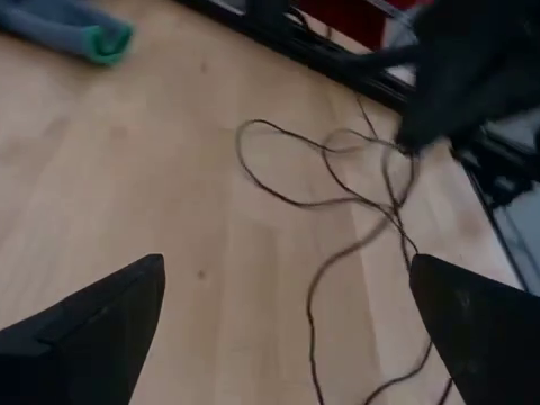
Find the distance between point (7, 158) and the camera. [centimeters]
Maybe 22.6 centimeters.
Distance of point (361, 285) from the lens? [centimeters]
Around 31.7 centimeters.
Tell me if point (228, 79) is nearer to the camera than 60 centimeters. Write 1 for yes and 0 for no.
1
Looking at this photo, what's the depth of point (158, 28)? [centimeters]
39.1 centimeters, roughly.
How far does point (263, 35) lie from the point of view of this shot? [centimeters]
Close to 47.5 centimeters.
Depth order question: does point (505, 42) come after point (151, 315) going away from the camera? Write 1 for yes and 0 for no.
1
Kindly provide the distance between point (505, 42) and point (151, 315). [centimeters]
It comes to 17.3 centimeters.
